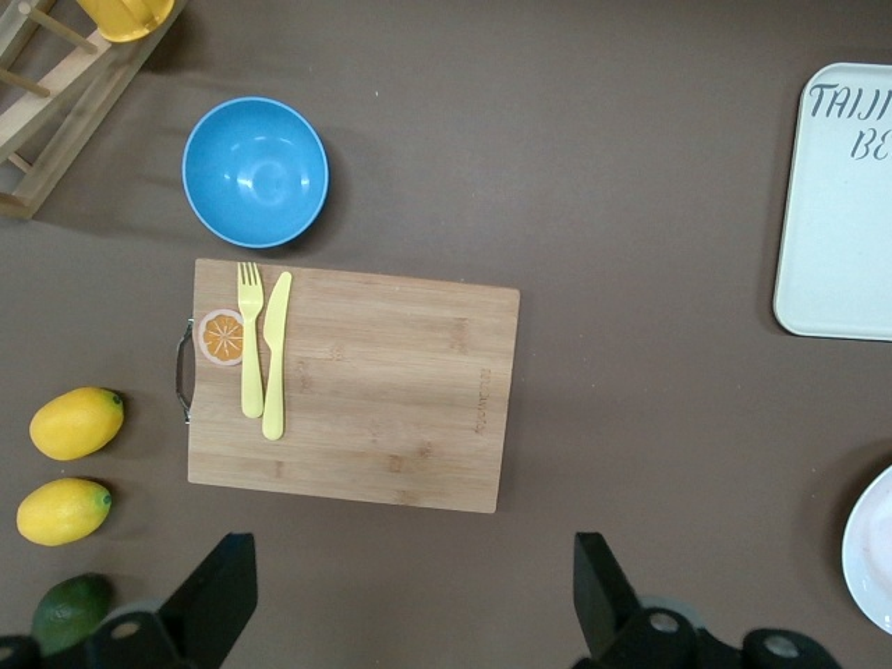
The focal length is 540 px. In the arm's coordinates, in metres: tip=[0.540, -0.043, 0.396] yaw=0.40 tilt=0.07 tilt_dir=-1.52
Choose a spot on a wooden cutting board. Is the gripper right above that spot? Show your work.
Wooden cutting board: pixel (397, 361)
Where the gripper would land: (449, 342)
Gap right in the image ≈ -0.053 m
Gap up in the image ≈ -0.019 m
Image right, in the arm's axes = (cos(yaw), sin(yaw)) = (cos(0.40), sin(0.40)) = (0.921, 0.389)
Image up, in the arm's axes = (-sin(yaw), cos(yaw)) = (-0.389, 0.921)
Move = gap right × image right + gap up × image up = -0.053 × (0.921, 0.389) + (-0.019) × (-0.389, 0.921) = (-0.041, -0.038) m
Target = tip + move = (0.540, -0.043) + (-0.041, -0.038) = (0.499, -0.081) m
Length of the move = √((-0.041)² + (-0.038)²) = 0.056 m
Lined up (within 0.02 m)? 0.056 ≥ 0.02, so no
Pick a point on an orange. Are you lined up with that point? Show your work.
Orange: pixel (220, 331)
Where the gripper would land: (449, 342)
Gap right in the image ≈ -0.232 m
Gap up in the image ≈ 0.017 m
Image right, in the arm's axes = (cos(yaw), sin(yaw)) = (cos(0.40), sin(0.40)) = (0.921, 0.389)
Image up, in the arm's axes = (-sin(yaw), cos(yaw)) = (-0.389, 0.921)
Move = gap right × image right + gap up × image up = -0.232 × (0.921, 0.389) + 0.017 × (-0.389, 0.921) = (-0.220, -0.075) m
Target = tip + move = (0.540, -0.043) + (-0.220, -0.075) = (0.320, -0.118) m
Length of the move = √((-0.220)² + (-0.075)²) = 0.232 m
Lined up (within 0.02 m)? 0.232 ≥ 0.02, so no
